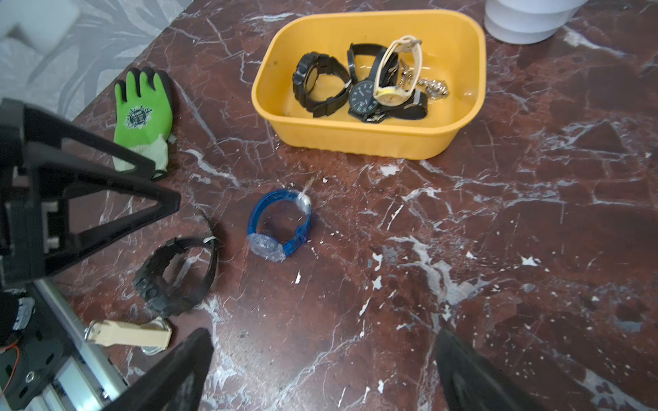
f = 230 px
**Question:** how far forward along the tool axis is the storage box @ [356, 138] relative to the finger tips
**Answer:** 19.4 centimetres

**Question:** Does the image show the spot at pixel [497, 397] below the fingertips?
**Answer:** yes

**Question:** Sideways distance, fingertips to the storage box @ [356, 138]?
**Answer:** 3.5 centimetres right

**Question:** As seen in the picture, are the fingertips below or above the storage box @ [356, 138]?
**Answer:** below

